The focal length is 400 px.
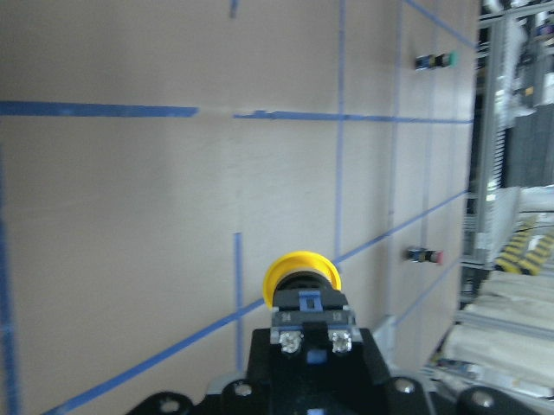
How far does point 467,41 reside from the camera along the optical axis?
1.289m

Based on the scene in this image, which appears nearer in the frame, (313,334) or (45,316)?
(313,334)

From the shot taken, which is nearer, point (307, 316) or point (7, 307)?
point (307, 316)

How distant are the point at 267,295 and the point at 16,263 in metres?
0.211

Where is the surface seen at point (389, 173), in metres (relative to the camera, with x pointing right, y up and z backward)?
(0.231, 0.076, -0.847)

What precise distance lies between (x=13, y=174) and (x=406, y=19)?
818mm

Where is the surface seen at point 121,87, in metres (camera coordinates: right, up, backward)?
(-0.135, 0.104, -0.345)

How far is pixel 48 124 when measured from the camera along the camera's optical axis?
300mm

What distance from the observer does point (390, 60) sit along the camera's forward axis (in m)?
0.804

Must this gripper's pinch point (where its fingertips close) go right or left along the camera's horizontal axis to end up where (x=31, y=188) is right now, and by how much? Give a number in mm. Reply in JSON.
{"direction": "left", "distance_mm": 194}

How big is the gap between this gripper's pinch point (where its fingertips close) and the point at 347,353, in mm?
36

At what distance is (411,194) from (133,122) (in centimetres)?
76.8

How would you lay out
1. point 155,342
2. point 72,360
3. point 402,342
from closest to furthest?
point 72,360 < point 155,342 < point 402,342

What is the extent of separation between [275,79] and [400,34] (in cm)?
45.2

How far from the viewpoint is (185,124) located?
1.324 feet

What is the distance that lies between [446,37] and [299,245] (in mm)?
833

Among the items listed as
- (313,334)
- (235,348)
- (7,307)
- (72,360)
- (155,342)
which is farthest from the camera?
(235,348)

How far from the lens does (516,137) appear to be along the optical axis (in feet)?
6.439

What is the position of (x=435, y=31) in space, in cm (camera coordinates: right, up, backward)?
(39.3, 44.7, -100.7)

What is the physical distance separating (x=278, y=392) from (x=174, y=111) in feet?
1.057

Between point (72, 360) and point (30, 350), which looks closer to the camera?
point (30, 350)

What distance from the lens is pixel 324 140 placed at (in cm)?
62.2

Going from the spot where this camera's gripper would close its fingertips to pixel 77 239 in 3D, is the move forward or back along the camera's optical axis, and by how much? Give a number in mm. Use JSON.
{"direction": "forward", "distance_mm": 164}

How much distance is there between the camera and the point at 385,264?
0.875 m

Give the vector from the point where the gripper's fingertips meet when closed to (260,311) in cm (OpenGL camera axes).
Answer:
(-3.7, -7.8, -36.7)

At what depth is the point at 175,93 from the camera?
1.278 feet

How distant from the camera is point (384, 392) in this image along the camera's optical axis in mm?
110
